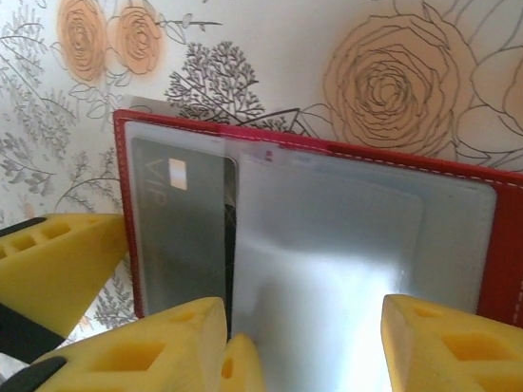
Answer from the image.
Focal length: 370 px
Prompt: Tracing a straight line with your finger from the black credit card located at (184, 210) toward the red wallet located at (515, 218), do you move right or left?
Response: right

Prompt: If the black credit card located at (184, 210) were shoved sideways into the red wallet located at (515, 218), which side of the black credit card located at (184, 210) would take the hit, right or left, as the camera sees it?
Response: right

